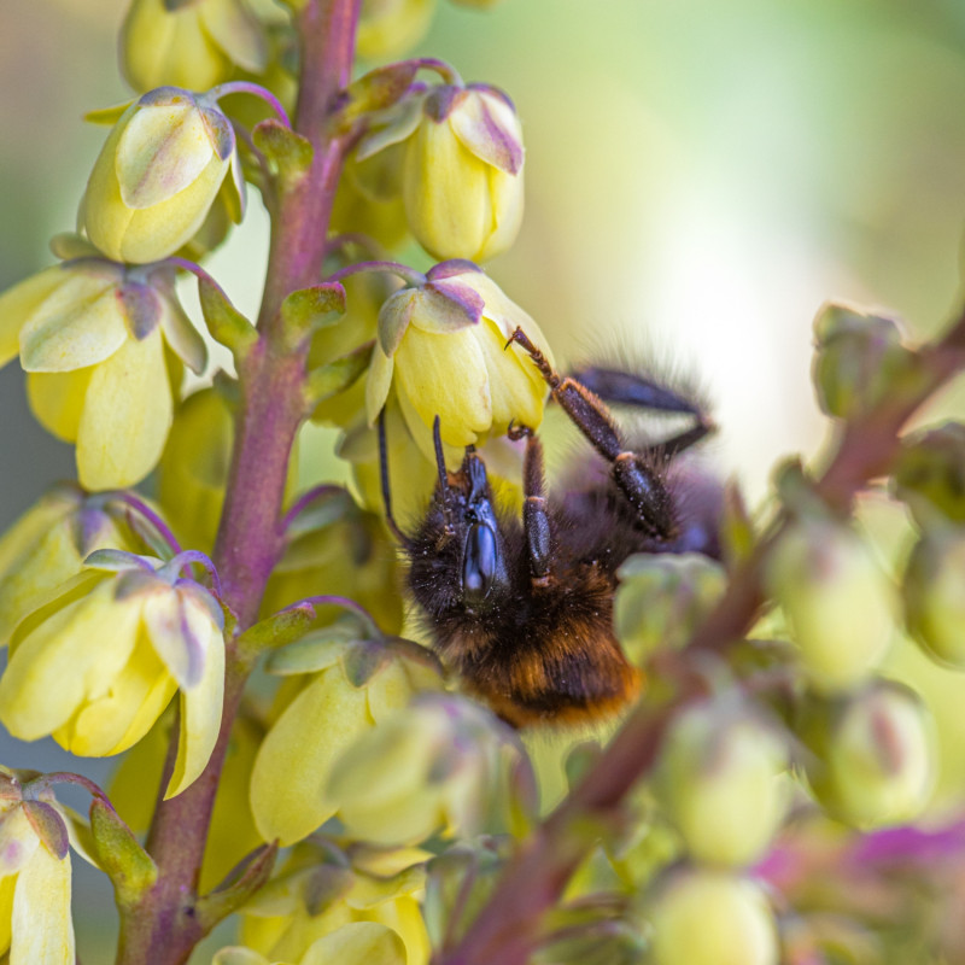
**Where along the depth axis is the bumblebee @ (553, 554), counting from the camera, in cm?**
8.2 centimeters

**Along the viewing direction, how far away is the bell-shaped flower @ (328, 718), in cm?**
7.5 centimeters

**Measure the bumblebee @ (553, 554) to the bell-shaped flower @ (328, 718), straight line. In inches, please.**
0.5 inches

